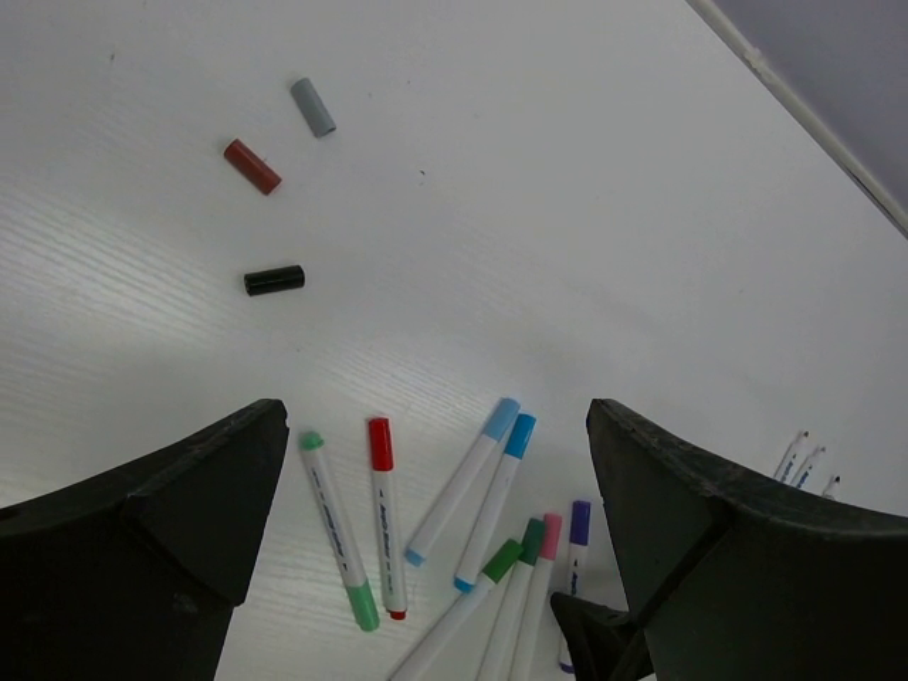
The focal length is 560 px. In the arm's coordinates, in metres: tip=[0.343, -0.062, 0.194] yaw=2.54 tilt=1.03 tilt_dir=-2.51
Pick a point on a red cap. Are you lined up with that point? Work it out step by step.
Red cap: at (379, 426)
Where the gripper would land, going straight down: (291, 394)
Offset right in the image ≈ 0.050 m
Offset up in the image ≈ -0.019 m
Image right, in the arm's axes = (cos(yaw), sin(yaw)) = (cos(2.54), sin(2.54)) = (-0.824, 0.566)
Image up, in the arm's axes = (-sin(yaw), cos(yaw)) = (-0.566, -0.824)
Move = offset right * image right + offset up * image up = 0.050 * (-0.824, 0.566) + (-0.019) * (-0.566, -0.824) = (-0.030, 0.044) m
Target = tip + move = (0.343, -0.062) + (-0.030, 0.044) = (0.313, -0.018) m
Distance to move = sqrt((-0.030)^2 + 0.044^2) = 0.053 m
Lined up (within 0.02 m)? 0.053 >= 0.02, so no
